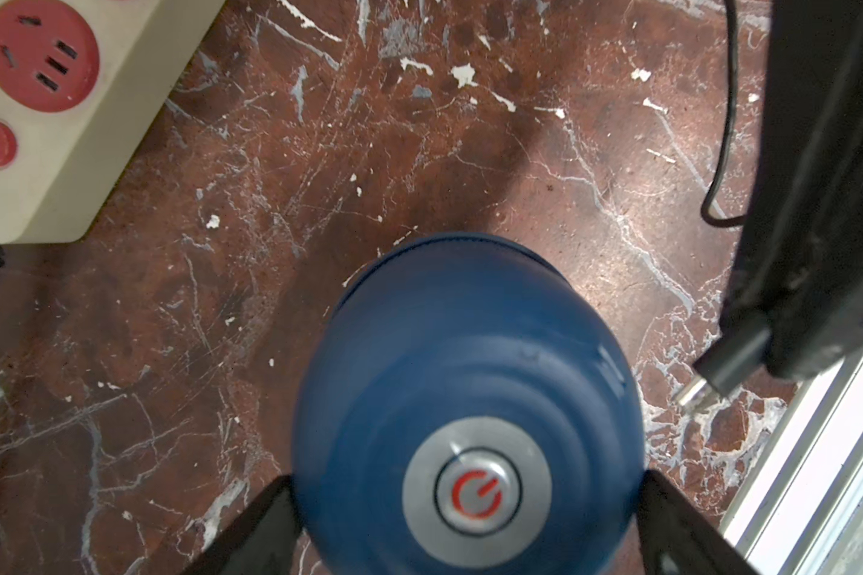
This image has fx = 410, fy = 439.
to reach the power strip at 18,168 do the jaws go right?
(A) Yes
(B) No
(B) No

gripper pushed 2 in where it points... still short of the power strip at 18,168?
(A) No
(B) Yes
(B) Yes

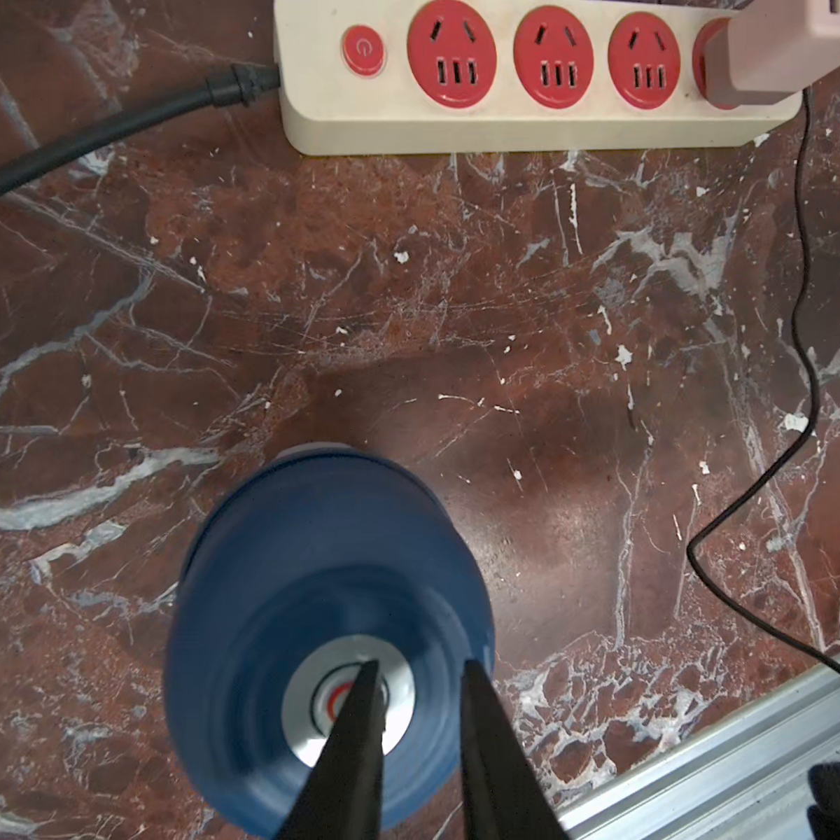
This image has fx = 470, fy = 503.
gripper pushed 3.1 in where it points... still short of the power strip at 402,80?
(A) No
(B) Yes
(B) Yes

